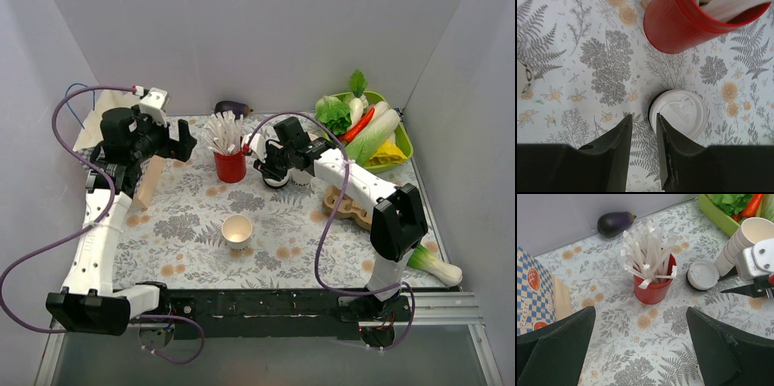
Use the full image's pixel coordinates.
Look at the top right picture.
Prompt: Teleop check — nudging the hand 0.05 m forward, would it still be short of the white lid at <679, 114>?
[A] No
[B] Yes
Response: [B]

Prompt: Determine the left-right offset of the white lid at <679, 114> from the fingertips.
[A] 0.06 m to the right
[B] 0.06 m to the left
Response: [A]

